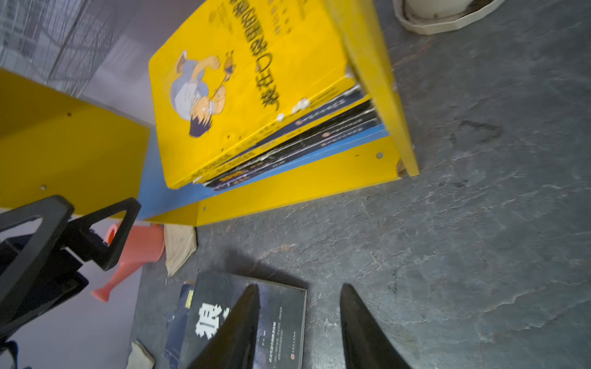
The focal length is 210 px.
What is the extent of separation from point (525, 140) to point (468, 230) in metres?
0.11

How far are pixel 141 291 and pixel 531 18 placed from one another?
980 millimetres

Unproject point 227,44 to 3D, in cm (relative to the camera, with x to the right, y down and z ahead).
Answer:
(-6.3, -11.0, 18.2)

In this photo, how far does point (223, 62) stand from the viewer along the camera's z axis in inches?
7.22

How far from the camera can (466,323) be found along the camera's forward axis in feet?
0.72

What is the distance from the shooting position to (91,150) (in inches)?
15.29

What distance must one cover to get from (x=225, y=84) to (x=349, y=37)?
12.1 cm

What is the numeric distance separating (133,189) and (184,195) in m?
0.19

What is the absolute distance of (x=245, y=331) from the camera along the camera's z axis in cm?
7.8

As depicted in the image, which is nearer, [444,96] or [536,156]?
[536,156]

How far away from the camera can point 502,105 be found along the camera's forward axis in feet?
0.80

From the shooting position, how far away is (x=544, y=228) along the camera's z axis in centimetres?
20.3

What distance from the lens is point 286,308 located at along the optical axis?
0.32m

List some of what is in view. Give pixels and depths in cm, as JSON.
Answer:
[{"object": "yellow cartoon book", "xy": [243, 89], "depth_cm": 16.7}]

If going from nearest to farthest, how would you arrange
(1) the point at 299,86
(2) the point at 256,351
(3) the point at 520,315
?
(1) the point at 299,86 < (3) the point at 520,315 < (2) the point at 256,351

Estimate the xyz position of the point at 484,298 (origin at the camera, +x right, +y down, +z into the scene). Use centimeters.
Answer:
(19.3, 11.8, 21.5)

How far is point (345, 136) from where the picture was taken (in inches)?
7.08
